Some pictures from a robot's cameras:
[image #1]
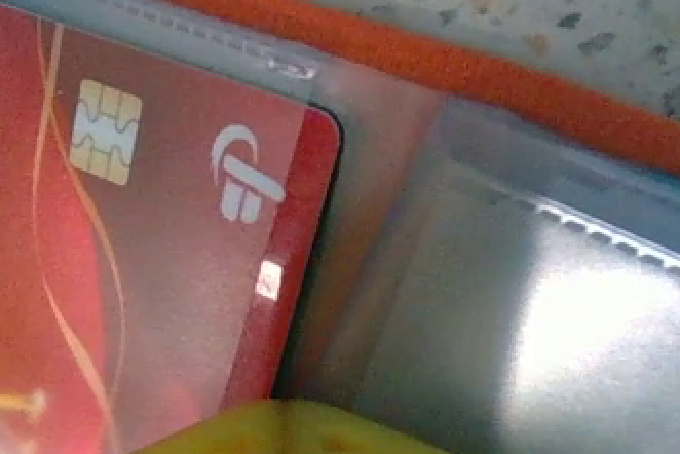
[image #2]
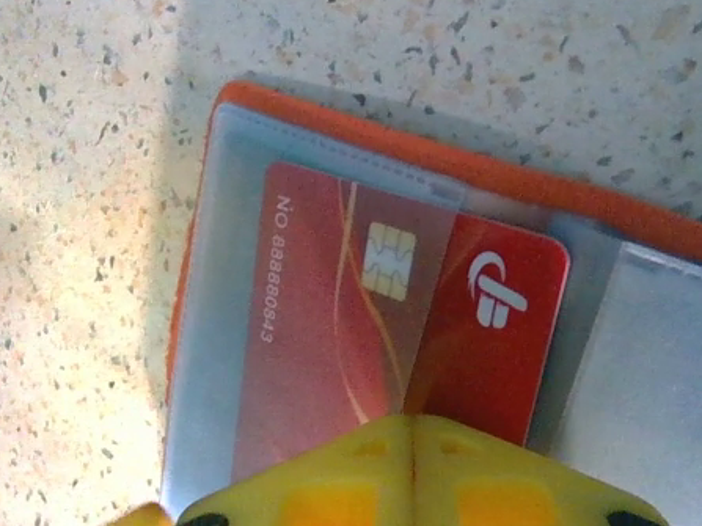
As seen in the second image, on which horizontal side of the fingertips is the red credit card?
right
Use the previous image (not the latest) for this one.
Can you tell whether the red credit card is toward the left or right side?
left
